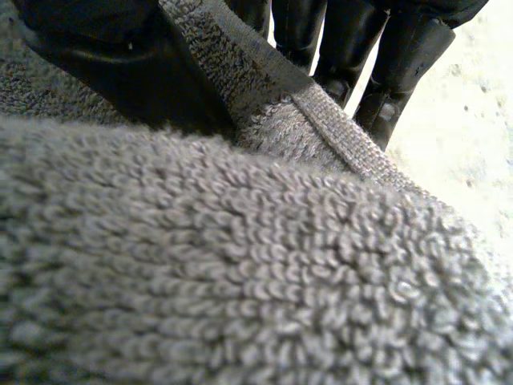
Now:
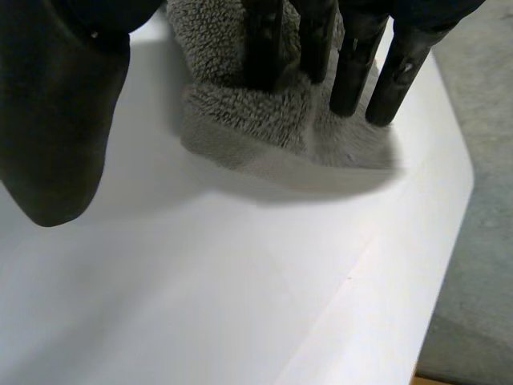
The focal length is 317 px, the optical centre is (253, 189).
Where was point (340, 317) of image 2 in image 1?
out of view
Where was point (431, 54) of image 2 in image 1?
[289, 195]
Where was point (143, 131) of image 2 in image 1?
out of view
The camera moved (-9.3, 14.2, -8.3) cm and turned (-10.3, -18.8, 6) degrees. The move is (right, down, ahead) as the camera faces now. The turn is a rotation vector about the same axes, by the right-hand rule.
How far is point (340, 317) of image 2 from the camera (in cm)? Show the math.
Same point in image 1: out of view, so can't triangulate
Depth by eye ~ 22.7 cm
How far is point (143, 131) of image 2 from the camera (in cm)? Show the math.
Same point in image 1: out of view, so can't triangulate
Depth by eye ~ 14.8 cm
